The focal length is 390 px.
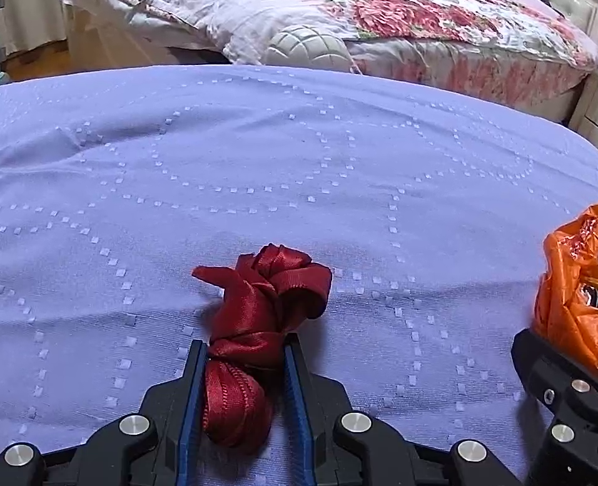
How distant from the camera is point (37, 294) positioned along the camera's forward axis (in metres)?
0.126

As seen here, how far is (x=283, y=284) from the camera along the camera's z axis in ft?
0.365

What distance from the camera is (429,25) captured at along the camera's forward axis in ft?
1.773

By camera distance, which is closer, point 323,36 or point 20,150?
point 20,150

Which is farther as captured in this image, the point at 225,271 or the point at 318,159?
the point at 318,159

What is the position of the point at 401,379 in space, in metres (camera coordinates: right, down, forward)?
(0.037, 0.047, 0.126)

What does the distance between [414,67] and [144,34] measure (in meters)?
0.464

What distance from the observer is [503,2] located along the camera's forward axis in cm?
115.3

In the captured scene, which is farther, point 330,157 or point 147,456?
point 330,157

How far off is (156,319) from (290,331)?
0.051 m

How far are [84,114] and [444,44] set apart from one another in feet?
1.836

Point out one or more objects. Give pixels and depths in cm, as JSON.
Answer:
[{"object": "lavender quilted cloth-covered table", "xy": [1, 237], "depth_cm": 14.2}, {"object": "knotted dark red satin ribbon", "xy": [261, 318], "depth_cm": 10.7}]

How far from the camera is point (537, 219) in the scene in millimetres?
200

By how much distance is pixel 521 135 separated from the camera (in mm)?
276

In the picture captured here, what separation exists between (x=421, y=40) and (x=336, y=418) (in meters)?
0.587

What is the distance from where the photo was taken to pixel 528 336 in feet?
0.424

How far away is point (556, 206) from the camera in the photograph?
213mm

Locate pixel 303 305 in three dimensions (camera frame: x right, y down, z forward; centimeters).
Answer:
(0.1, 1.8, 11.3)
